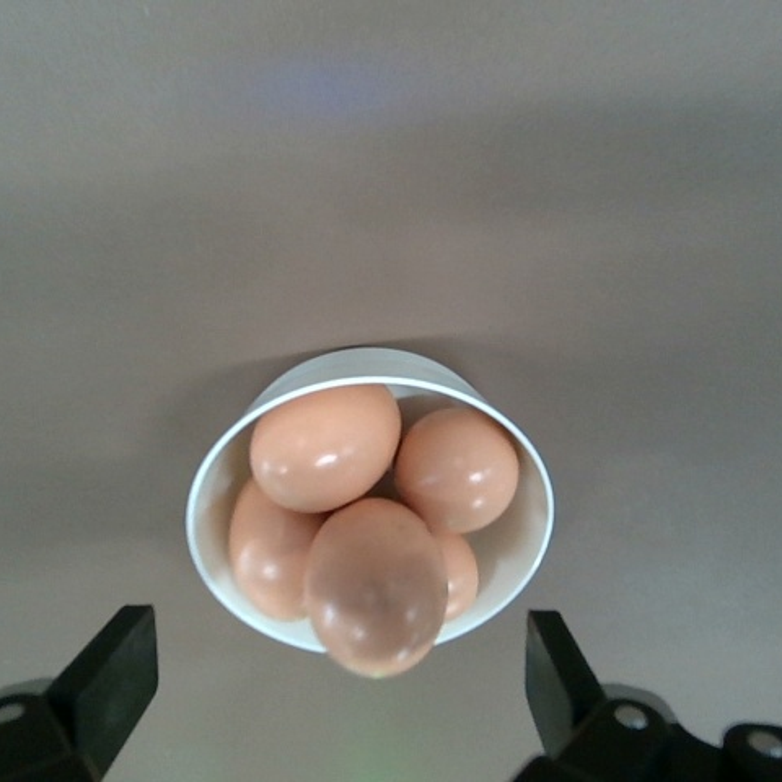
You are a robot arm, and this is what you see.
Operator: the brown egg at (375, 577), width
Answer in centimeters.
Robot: 4 cm.
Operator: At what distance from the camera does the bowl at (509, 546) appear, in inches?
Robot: 9 in.
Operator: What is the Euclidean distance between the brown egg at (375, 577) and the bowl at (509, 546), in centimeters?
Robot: 7 cm.
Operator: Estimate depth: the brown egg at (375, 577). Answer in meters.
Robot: 0.18 m.
